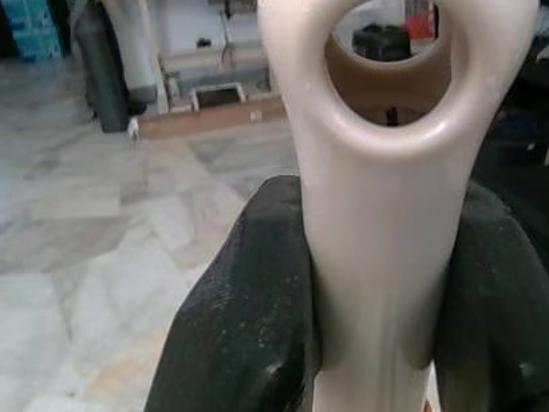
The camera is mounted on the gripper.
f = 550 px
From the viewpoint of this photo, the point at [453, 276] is 7.3 cm away.
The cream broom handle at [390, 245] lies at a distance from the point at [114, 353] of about 117.8 cm.
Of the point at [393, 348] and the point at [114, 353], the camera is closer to the point at [393, 348].
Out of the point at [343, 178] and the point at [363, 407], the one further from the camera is the point at [363, 407].
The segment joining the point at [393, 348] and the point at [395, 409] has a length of 1.8 cm.
